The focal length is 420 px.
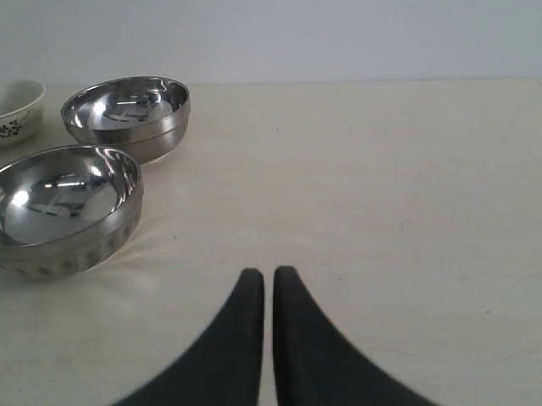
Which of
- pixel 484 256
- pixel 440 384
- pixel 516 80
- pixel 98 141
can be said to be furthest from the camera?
pixel 516 80

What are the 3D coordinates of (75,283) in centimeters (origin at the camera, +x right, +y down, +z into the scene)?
(-15.5, 7.8, 33.6)

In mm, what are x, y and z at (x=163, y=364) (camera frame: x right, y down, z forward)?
(-70, 119, 280)

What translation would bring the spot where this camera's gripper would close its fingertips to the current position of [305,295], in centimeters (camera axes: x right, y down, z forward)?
(0.9, -0.7, -2.5)

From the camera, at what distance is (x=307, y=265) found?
1.143ft

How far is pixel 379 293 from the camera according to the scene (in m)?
0.323

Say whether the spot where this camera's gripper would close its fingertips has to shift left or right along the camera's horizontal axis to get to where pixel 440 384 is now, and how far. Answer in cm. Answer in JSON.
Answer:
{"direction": "right", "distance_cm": 10.8}

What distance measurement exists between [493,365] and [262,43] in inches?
20.55

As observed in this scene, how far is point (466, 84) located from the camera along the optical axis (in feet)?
2.163

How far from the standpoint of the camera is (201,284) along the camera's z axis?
1.094 ft

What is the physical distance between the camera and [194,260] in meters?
0.355

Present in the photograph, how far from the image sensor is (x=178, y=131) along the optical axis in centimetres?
47.0

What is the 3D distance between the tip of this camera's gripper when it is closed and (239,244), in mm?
253

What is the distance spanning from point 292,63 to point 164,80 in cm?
23.4

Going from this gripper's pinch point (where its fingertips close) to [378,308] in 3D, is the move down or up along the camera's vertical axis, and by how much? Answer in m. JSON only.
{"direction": "down", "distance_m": 0.059}

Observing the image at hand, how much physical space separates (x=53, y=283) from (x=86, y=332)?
62 millimetres

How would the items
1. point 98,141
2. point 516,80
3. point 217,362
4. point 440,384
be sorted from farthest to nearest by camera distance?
point 516,80 → point 98,141 → point 440,384 → point 217,362

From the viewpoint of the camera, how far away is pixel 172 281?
1.104 feet

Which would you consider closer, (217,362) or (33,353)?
(217,362)

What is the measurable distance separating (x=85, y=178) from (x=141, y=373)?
199 mm

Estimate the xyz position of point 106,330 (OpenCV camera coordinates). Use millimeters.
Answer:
(-117, 103, 301)

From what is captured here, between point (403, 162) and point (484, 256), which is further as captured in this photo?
point (403, 162)

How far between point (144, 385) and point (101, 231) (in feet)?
0.364

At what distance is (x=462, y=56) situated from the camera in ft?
2.125

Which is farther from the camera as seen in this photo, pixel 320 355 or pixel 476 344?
pixel 476 344

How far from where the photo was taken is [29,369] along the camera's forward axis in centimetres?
27.7

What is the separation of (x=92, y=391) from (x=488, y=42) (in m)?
0.671
